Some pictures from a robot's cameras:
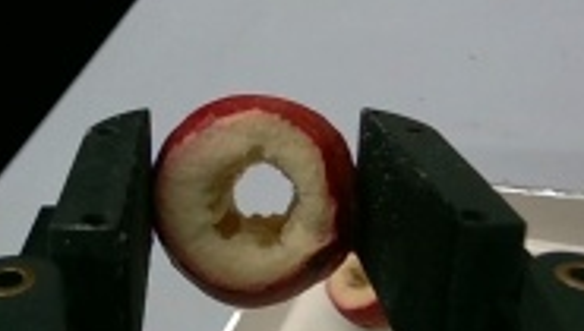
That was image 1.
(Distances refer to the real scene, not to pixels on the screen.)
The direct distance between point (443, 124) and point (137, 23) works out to 35.0 cm.
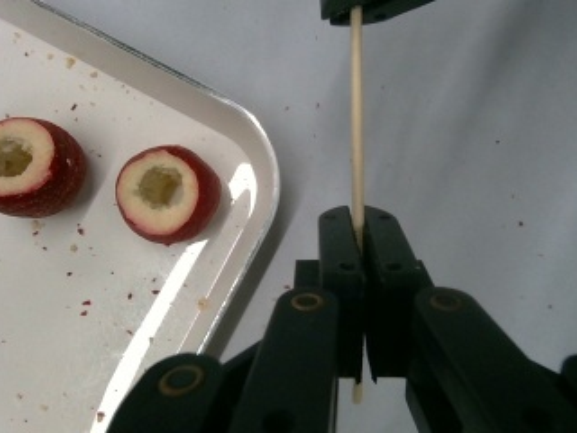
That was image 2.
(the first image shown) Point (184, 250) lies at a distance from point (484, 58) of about 24.9 cm.
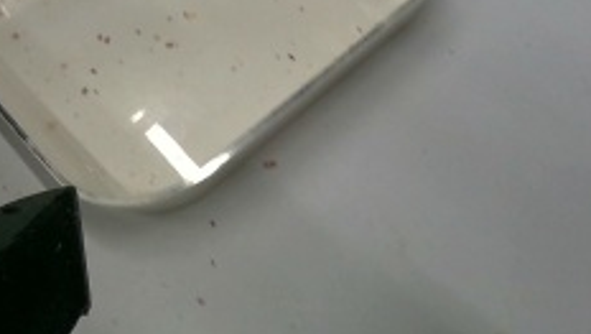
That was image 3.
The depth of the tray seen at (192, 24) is 20.1 cm.
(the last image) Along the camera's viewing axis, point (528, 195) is 15.6 cm out.
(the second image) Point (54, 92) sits 14.4 cm from the camera.
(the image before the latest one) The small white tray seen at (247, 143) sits 13.5 cm from the camera.
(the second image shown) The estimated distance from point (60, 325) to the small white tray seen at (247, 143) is 8.9 cm.
